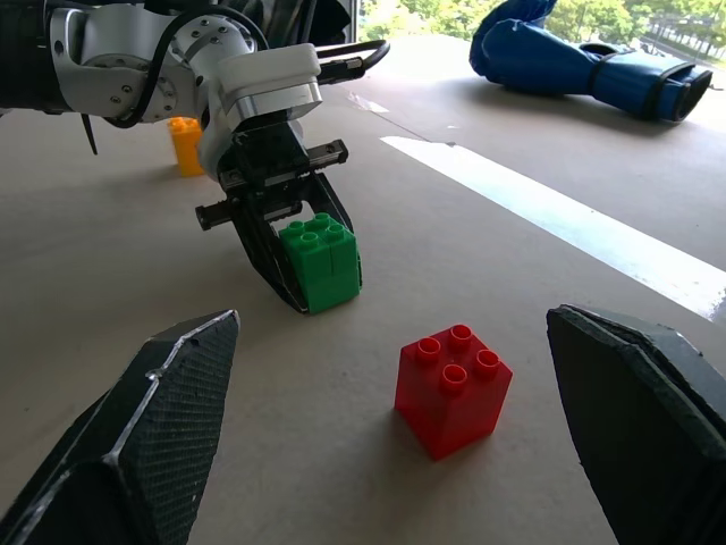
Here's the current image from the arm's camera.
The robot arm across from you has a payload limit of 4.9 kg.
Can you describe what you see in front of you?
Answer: I see a grey surface with a few toy building blocks on it, and another robot arm whose black gripper is around one of them. My own dark gripper fingers are at the bottom left and right. A padded object lies at the back, with trees visible through a window behind it.
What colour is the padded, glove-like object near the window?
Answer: It is blue.
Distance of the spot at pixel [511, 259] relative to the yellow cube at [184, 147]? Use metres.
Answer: Approx. 0.256 m.
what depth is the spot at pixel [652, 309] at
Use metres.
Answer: Approx. 0.235 m.
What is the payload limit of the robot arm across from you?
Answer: Its payload limit is 4.9 kg.
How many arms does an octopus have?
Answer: Eight arms
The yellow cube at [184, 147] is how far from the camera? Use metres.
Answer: Approx. 0.349 m.
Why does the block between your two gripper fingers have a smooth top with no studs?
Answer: The top isn't smooth; that block has four round studs on it.
